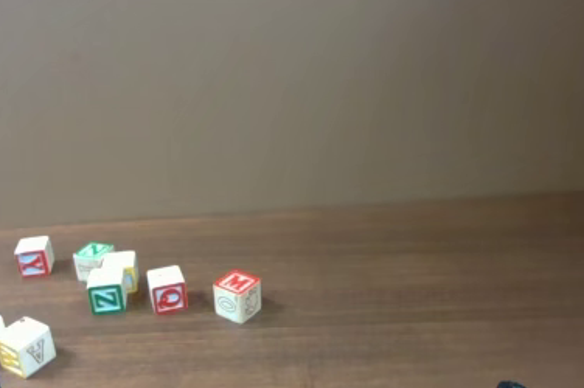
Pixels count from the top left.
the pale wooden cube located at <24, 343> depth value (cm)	37.0
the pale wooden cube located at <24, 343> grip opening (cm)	4.5
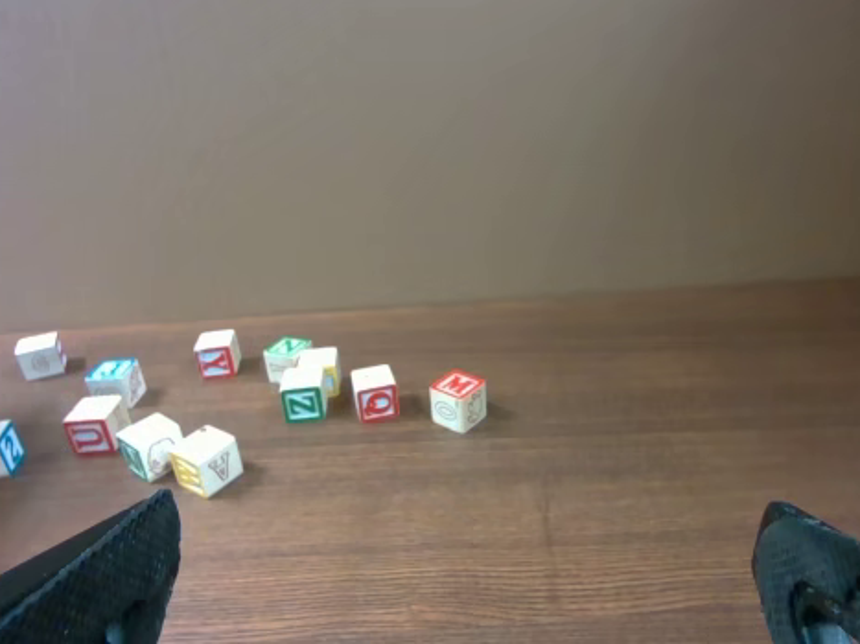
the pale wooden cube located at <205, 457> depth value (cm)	37.0
